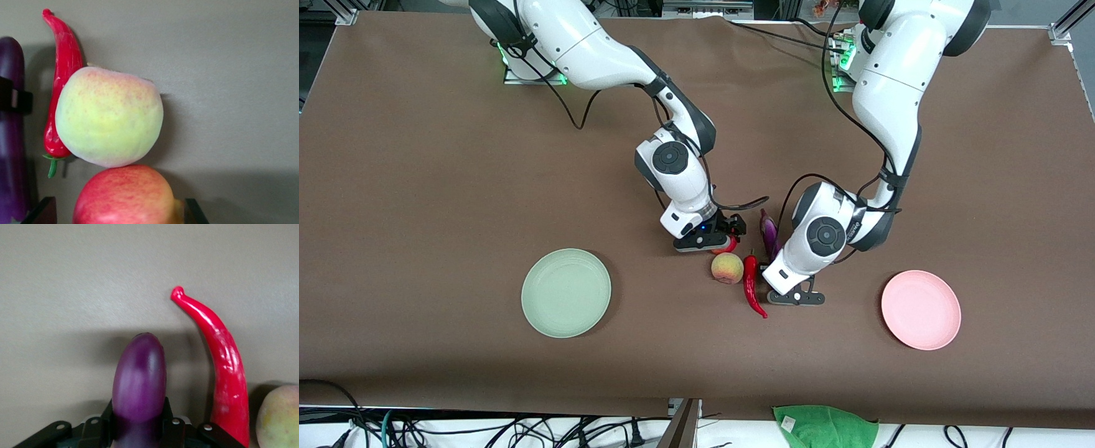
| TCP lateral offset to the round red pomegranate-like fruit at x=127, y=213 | right: 0.2 in |
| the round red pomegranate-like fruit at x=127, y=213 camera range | 5.1 in |
